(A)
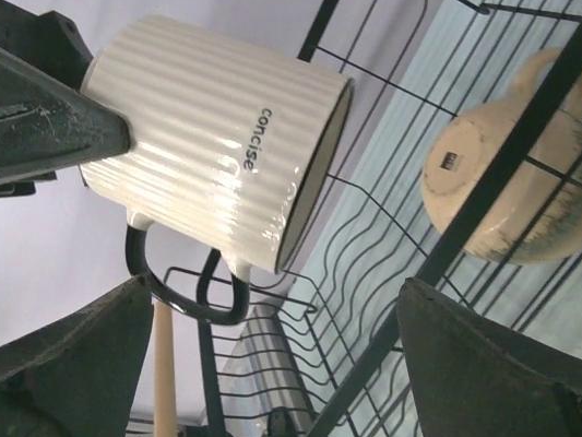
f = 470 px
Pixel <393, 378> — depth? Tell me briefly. Around 17.2 in.
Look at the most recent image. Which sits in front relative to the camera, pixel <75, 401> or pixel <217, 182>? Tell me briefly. Should be pixel <75, 401>.
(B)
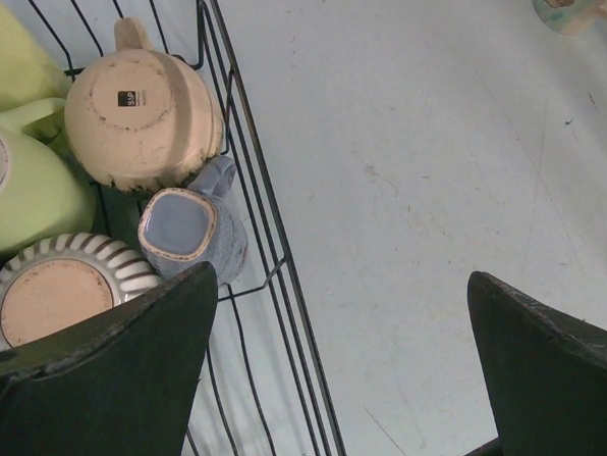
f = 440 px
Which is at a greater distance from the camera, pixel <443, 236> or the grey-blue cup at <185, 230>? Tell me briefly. Pixel <443, 236> is the farther one.
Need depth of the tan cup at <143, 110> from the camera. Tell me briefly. Roughly 11.1 in.
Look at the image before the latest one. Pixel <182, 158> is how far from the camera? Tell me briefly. Depth: 6.7 in.
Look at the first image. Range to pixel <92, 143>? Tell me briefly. About 6.6 in.
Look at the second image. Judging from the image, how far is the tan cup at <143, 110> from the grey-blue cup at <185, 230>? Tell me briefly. 3.2 in or so.
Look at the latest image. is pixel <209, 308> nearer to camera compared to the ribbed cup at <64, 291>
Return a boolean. True
